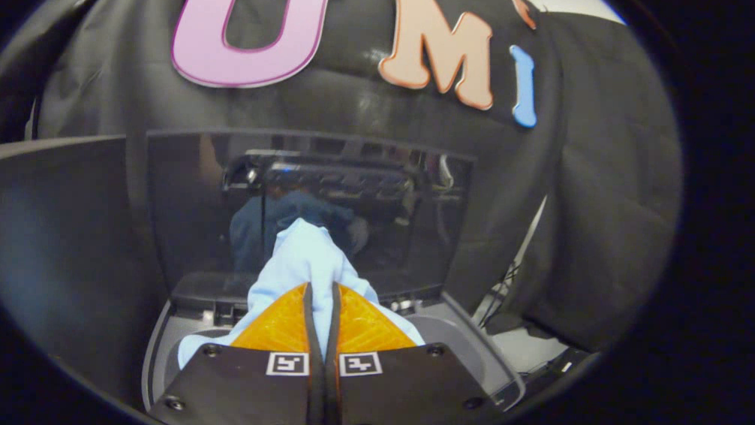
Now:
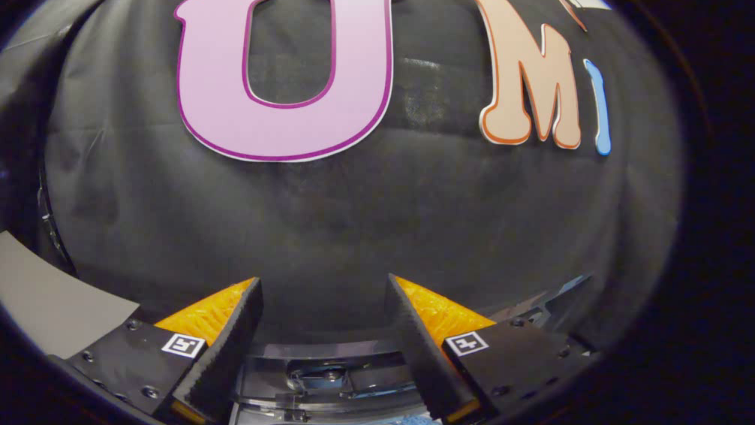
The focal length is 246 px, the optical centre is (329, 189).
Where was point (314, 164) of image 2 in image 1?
[259, 90]
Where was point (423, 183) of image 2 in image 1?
[336, 108]
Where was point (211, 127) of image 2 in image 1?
[191, 63]
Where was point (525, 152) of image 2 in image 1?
[428, 99]
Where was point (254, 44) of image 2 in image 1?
[233, 14]
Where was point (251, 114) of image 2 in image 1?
[221, 57]
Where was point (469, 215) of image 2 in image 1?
[376, 137]
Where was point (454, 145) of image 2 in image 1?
[364, 84]
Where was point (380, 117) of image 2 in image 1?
[307, 61]
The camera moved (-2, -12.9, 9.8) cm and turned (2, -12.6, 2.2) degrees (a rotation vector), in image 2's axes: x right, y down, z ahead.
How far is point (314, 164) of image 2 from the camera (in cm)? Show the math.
Same point in image 1: (259, 90)
Lens distortion: too large to triangulate
Depth ≈ 26.3 cm
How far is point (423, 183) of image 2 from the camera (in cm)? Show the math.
Same point in image 1: (336, 108)
Lens distortion: too large to triangulate
Depth ≈ 26.6 cm
